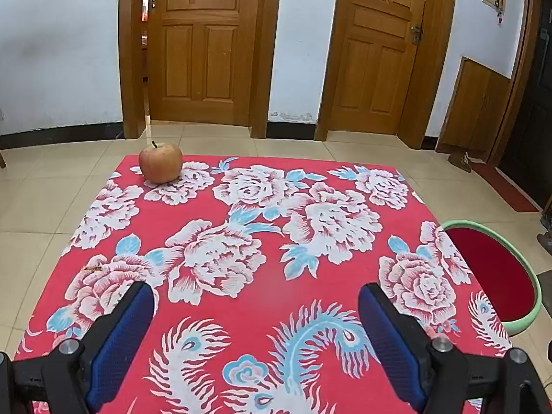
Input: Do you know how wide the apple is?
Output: ~2.7 inches
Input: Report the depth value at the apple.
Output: ~16.6 inches
